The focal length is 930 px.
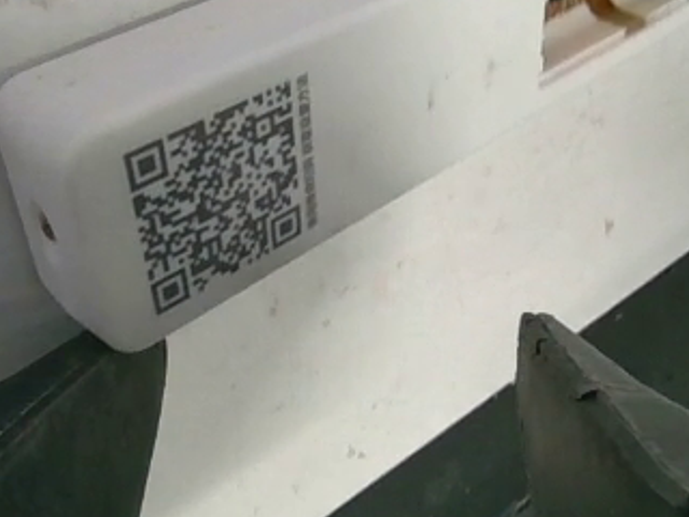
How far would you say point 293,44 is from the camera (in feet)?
0.392

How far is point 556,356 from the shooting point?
119 mm

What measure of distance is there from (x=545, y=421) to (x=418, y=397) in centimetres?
11.2

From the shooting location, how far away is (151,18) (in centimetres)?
12.7

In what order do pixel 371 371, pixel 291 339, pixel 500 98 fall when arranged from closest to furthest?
pixel 500 98, pixel 291 339, pixel 371 371

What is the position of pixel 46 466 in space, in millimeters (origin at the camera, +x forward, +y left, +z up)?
(99, 31, -22)

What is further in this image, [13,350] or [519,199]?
[519,199]

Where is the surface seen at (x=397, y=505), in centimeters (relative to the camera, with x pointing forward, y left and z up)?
(25.2, -1.4, -6.6)

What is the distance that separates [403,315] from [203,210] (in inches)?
3.80

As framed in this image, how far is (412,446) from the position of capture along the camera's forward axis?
9.53 inches

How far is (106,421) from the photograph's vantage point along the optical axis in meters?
0.119

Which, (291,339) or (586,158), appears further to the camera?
(586,158)

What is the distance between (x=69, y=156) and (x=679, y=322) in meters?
0.294

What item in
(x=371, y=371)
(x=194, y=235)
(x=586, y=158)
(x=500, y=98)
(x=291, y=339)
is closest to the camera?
(x=194, y=235)

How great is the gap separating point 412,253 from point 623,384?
0.095 metres

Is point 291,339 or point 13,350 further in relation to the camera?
point 291,339

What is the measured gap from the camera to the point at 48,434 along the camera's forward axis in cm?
9.8

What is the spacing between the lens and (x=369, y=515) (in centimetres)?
24.3

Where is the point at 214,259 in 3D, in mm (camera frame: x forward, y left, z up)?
(126, 17, 0)

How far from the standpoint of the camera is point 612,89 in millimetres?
230

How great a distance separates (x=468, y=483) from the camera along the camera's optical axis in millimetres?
278

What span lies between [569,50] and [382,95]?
0.049 metres
